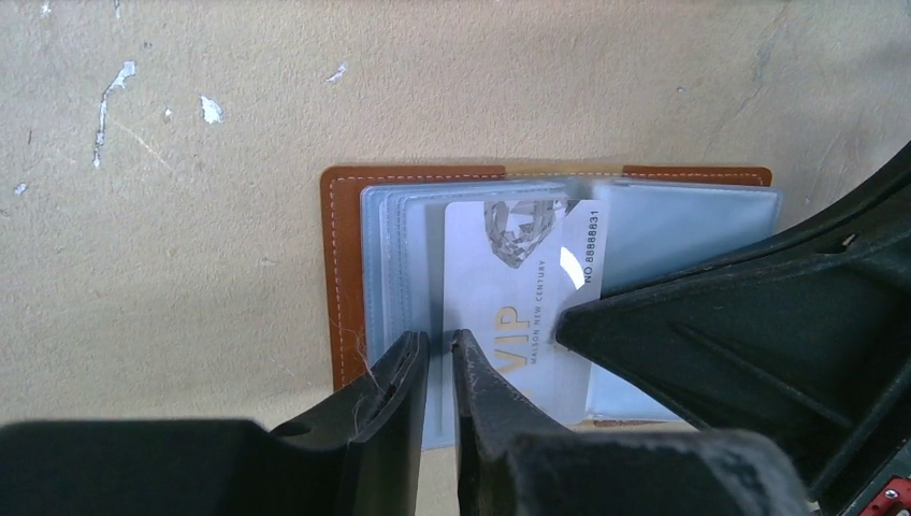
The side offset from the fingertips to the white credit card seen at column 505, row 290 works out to 2 centimeters to the right.
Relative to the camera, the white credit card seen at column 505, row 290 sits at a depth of 15 centimeters.
